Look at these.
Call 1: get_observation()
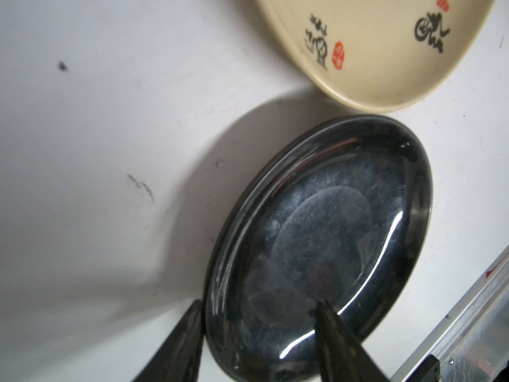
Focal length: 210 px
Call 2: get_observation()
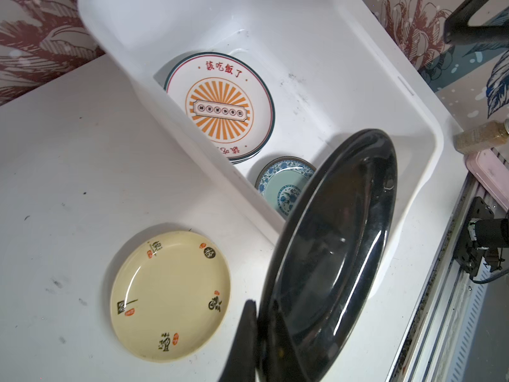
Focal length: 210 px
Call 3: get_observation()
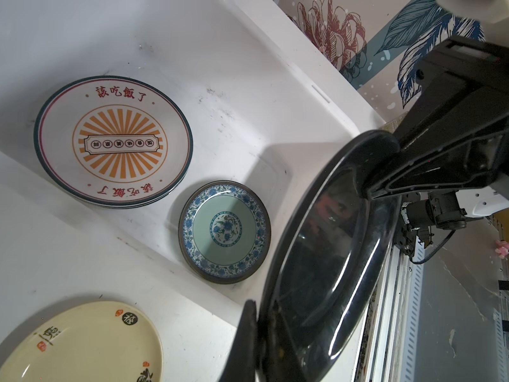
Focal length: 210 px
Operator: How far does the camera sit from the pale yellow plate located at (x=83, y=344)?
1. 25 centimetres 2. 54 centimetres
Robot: 1
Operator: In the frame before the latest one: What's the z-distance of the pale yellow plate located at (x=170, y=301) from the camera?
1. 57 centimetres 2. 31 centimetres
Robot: 2
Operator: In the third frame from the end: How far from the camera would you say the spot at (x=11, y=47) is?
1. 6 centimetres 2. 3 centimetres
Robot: 1
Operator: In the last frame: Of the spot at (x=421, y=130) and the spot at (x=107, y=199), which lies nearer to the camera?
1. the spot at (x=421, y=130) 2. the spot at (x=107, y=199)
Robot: 1
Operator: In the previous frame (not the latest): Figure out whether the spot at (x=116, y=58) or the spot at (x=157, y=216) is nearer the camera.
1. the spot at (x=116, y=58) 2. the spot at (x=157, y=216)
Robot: 1
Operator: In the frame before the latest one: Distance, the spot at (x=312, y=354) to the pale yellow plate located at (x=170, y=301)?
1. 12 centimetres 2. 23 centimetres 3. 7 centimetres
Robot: 2
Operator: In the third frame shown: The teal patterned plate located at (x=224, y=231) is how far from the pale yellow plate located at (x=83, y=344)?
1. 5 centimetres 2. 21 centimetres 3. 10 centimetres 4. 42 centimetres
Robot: 2
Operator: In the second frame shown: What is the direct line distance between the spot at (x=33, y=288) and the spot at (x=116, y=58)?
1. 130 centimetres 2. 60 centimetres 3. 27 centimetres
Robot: 3
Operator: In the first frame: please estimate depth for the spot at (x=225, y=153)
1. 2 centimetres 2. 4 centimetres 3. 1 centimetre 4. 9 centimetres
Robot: 4
